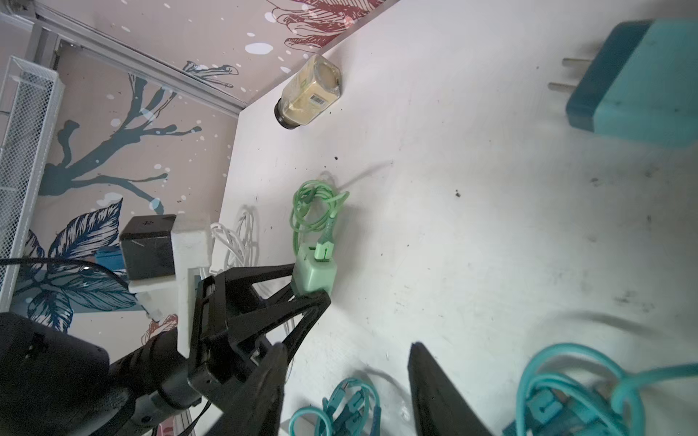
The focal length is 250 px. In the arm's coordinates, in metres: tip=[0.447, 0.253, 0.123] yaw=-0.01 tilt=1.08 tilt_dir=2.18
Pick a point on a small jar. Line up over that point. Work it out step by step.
Small jar: at (313, 88)
Going straight down, the gripper lands at: (463, 331)
Offset right in the picture ≈ -0.119 m
Offset up in the picture ≈ 0.249 m
Picture right, in the arm's axes = (cos(yaw), sin(yaw)) = (cos(-0.01), sin(-0.01)) = (1.000, -0.010)
Picture up, in the arm's axes = (-sin(yaw), cos(yaw)) = (0.010, 1.000)
Move = offset right · picture right + offset up · picture up = -0.119 · (1.000, -0.010) + 0.249 · (0.010, 1.000) = (-0.117, 0.250) m
Target = tip + move = (0.447, 0.253) + (-0.117, 0.250) = (0.330, 0.503) m
Distance to move = √((-0.117)² + 0.250²) = 0.276 m
Lined up before moving (within 0.02 m)? 0.276 ≥ 0.02, so no
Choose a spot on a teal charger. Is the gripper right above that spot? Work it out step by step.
Teal charger: at (633, 99)
Going straight down, the gripper lands at: (463, 331)
Offset right in the picture ≈ 0.102 m
Offset up in the picture ≈ 0.094 m
Picture right, in the arm's axes = (cos(yaw), sin(yaw)) = (cos(-0.01), sin(-0.01)) = (1.000, -0.010)
Picture up, in the arm's axes = (-sin(yaw), cos(yaw)) = (0.010, 1.000)
Move = offset right · picture right + offset up · picture up = 0.102 · (1.000, -0.010) + 0.094 · (0.010, 1.000) = (0.103, 0.093) m
Target = tip + move = (0.447, 0.253) + (0.103, 0.093) = (0.550, 0.346) m
Distance to move = √(0.103² + 0.093²) = 0.139 m
Lined up (within 0.02 m)? 0.139 ≥ 0.02, so no
